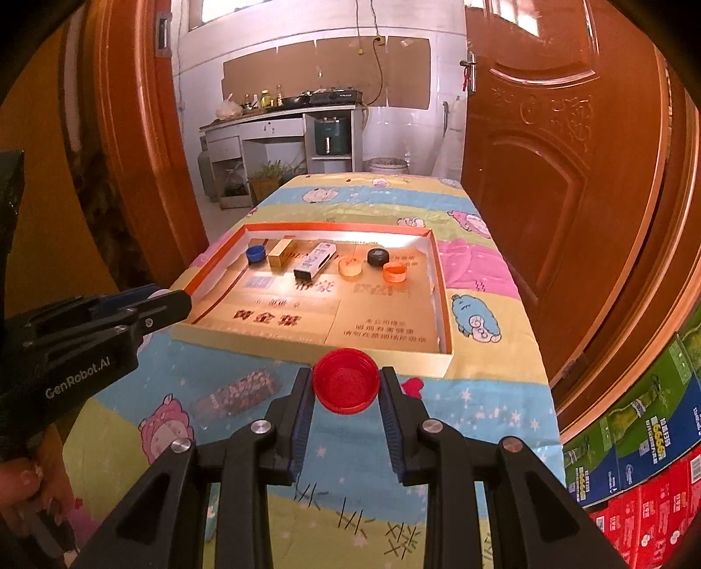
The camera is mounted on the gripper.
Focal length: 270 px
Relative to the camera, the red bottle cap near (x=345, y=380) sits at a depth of 0.114 m.
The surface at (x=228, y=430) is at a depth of 0.192 m.
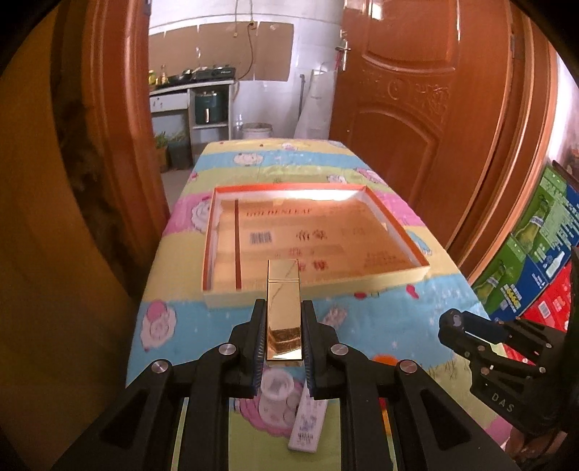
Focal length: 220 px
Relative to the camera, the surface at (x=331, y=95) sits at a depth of 1.304 m.
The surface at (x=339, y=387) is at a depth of 0.066 m.
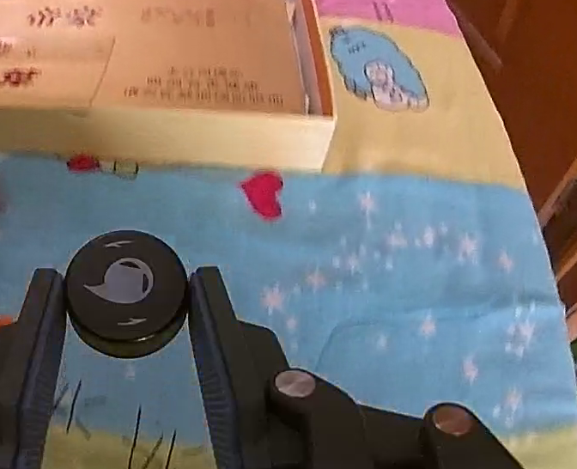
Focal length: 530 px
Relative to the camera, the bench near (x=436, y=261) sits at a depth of 0.230 m.
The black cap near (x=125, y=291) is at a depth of 0.116 m.
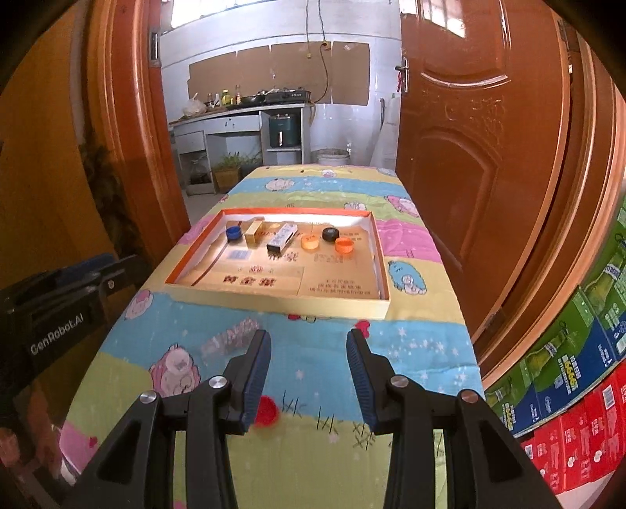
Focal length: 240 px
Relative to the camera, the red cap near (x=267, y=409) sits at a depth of 0.194 m.
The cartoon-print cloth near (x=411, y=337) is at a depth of 0.261 m.
